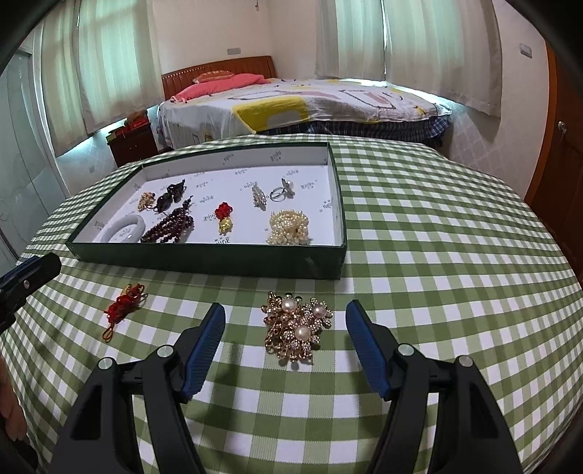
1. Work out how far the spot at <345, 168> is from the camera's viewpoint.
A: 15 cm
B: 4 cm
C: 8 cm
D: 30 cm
D
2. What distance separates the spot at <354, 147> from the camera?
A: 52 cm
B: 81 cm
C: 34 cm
C
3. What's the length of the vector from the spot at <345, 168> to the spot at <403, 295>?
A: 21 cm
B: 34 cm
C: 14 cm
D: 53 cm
A
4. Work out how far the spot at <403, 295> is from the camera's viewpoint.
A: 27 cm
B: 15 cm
B
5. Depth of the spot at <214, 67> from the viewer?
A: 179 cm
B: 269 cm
A
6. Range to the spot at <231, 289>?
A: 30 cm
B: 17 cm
B
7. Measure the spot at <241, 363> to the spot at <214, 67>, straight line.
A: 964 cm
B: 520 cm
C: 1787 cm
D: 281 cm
D
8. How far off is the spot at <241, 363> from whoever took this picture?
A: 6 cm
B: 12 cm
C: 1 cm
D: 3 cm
B
